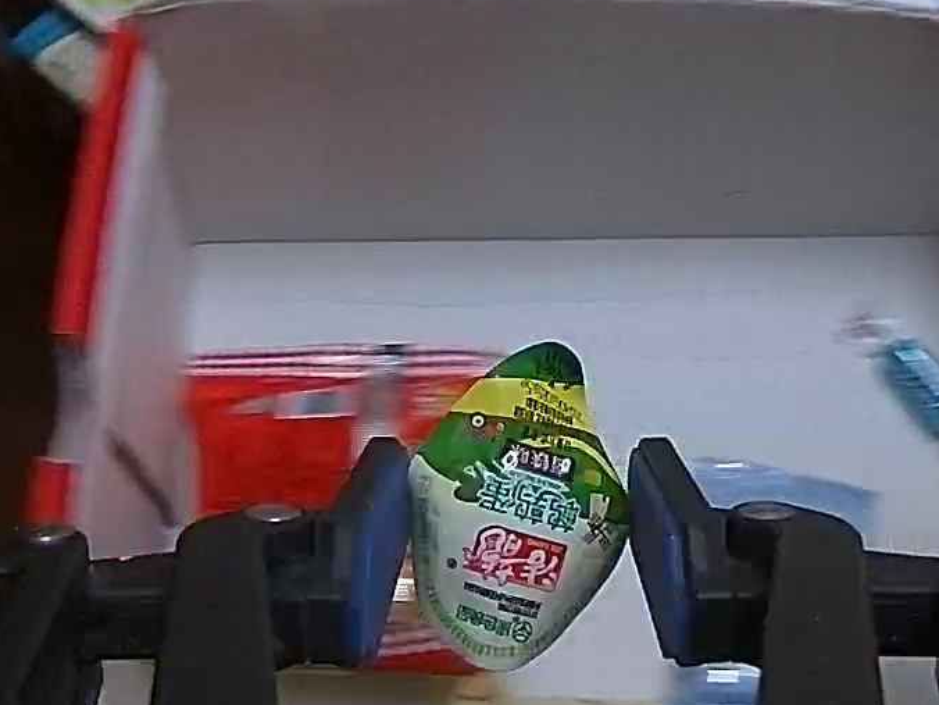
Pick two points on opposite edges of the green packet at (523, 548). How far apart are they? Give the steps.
Physical span ≈ 3.7 cm
Edges: (467, 390), (555, 637)
Span in the image = √((555 − 467)² + (637 − 390)²) = 262 px
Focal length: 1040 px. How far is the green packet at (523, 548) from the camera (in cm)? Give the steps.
Distance = focal length × physical span / span in the image = 1040 × 3.7 / 262 = 14.7 cm
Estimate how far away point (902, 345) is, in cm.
32.5
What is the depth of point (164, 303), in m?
0.281
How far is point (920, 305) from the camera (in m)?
0.344
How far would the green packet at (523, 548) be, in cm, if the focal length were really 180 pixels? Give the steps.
Distance = focal length × physical span / span in the image = 180 × 3.7 / 262 = 2.5 cm
